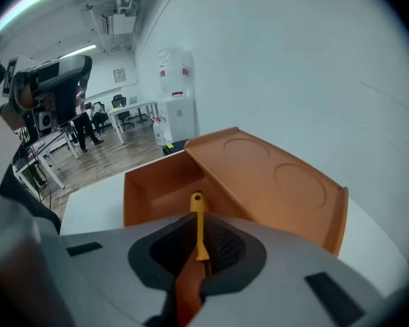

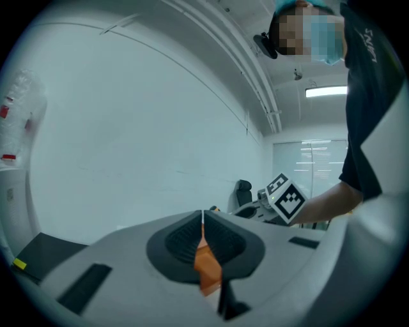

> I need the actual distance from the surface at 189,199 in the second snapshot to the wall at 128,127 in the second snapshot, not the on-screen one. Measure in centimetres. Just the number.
75.0
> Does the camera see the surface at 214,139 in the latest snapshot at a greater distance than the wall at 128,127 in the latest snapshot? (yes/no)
yes
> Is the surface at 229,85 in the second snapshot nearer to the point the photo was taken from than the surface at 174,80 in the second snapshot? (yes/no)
no
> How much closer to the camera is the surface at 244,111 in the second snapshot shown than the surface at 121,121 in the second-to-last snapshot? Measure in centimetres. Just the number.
96.7
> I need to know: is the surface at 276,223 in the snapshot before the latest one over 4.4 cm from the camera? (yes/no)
yes
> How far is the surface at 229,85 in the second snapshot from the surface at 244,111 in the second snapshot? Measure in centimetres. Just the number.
62.6
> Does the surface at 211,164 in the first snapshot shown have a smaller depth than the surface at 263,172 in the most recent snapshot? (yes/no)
yes
